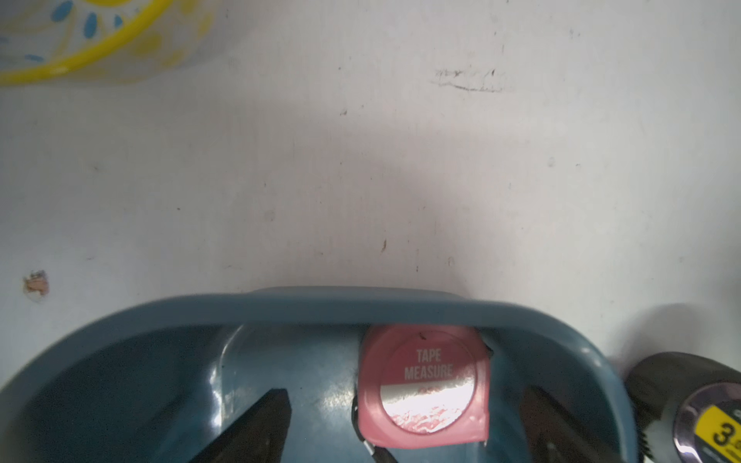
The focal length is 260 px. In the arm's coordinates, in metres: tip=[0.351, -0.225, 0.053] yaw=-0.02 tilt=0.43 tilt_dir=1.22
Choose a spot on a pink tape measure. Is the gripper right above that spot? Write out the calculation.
Pink tape measure: pixel (425, 381)
Where the gripper would land: (387, 386)
Error right in the picture ≈ 0.015 m
Error up in the picture ≈ 0.001 m
Picture right, in the arm's axes = (cos(yaw), sin(yaw)) = (cos(-0.02), sin(-0.02)) = (1.000, -0.020)
Picture up, in the arm's axes = (-sin(yaw), cos(yaw)) = (0.020, 1.000)
Move = error right × picture right + error up × picture up = 0.015 × (1.000, -0.020) + 0.001 × (0.020, 1.000) = (0.015, 0.001) m
Target = tip + move = (0.351, -0.225) + (0.015, 0.001) = (0.366, -0.224) m
Distance to move = √(0.015² + 0.001²) = 0.015 m
Lined up (within 0.02 m)? 0.015 < 0.02, so yes
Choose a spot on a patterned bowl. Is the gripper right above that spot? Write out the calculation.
Patterned bowl: pixel (80, 35)
Where the gripper would land: (387, 386)
Error right in the picture ≈ -0.104 m
Error up in the picture ≈ 0.118 m
Picture right, in the arm's axes = (cos(yaw), sin(yaw)) = (cos(-0.02), sin(-0.02)) = (1.000, -0.020)
Picture up, in the arm's axes = (-sin(yaw), cos(yaw)) = (0.020, 1.000)
Move = error right × picture right + error up × picture up = -0.104 × (1.000, -0.020) + 0.118 × (0.020, 1.000) = (-0.102, 0.120) m
Target = tip + move = (0.351, -0.225) + (-0.102, 0.120) = (0.249, -0.105) m
Distance to move = √((-0.102)² + 0.120²) = 0.157 m
Lined up (within 0.02 m)? 0.157 ≥ 0.02, so no
